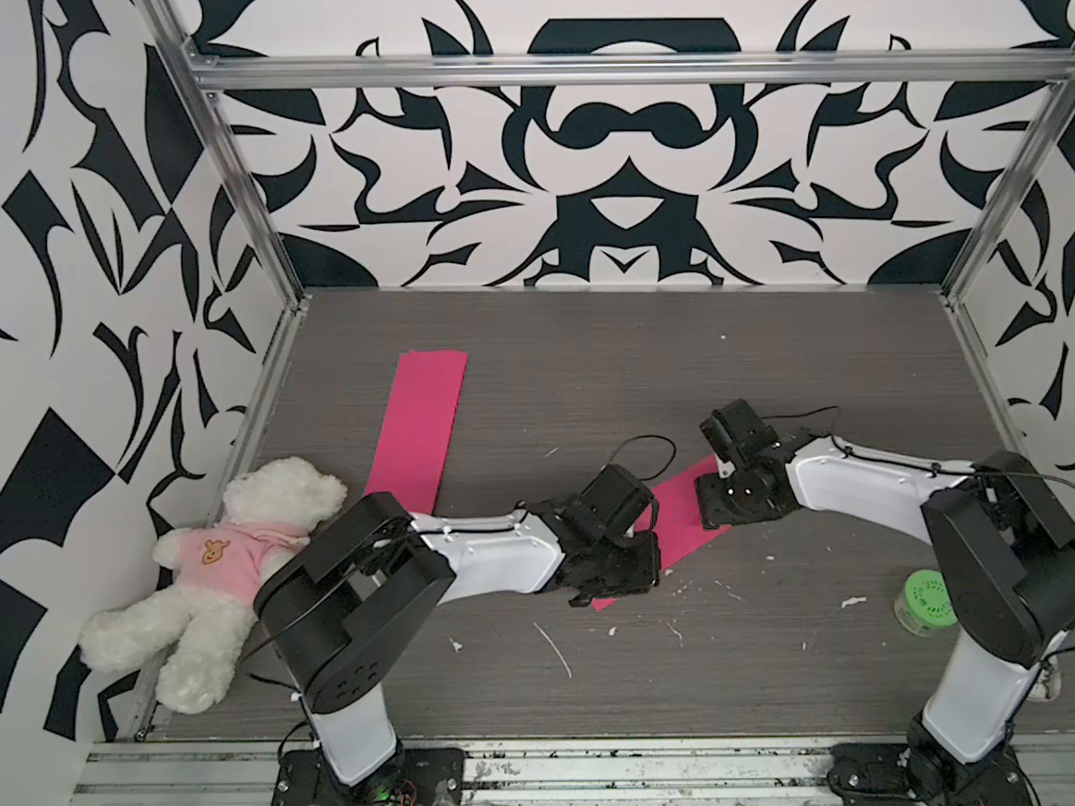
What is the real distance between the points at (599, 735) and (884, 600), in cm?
39.0
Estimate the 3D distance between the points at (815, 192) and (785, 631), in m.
0.674
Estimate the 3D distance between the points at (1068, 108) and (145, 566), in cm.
136.7
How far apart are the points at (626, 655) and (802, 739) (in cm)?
21.5
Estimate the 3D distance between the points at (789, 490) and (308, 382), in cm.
78.1
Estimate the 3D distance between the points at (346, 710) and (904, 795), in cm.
60.4
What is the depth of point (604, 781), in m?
0.769
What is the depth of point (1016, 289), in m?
1.107
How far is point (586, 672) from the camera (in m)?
0.834
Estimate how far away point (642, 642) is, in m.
0.861
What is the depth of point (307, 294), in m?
1.252
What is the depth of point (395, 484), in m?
0.981
